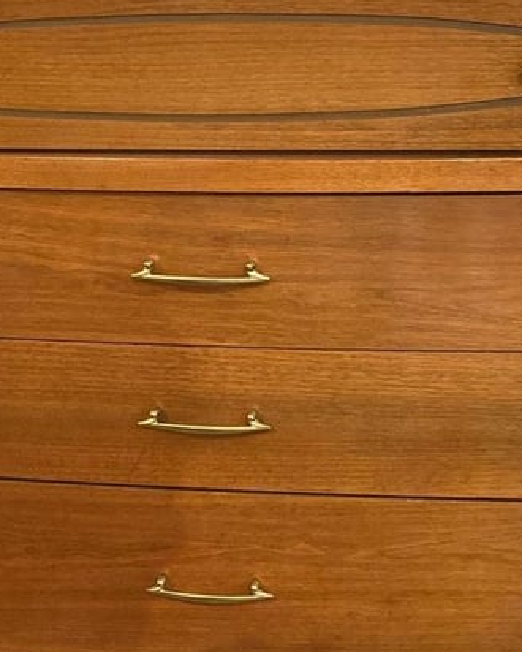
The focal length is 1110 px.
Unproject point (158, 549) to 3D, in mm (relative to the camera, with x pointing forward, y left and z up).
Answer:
(983, 91, -200)

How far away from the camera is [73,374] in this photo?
953mm

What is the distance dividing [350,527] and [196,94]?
0.39 meters

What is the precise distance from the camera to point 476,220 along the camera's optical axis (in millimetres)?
872

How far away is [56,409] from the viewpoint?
3.16 ft

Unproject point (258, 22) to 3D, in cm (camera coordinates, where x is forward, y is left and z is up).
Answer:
(86, 0, 23)

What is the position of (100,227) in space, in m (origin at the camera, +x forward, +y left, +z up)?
(0.91, 0.13, 0.08)

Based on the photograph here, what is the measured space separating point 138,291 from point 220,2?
9.5 inches

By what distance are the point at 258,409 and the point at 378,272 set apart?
16cm

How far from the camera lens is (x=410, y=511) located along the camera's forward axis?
0.94 m

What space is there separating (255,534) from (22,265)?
1.01 feet

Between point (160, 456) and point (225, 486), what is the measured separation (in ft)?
0.20

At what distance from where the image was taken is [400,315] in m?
0.90

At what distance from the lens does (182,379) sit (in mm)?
938

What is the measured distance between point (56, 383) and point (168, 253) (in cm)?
16

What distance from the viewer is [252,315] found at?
3.00ft

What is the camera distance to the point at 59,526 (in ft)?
3.26

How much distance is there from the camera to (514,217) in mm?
867
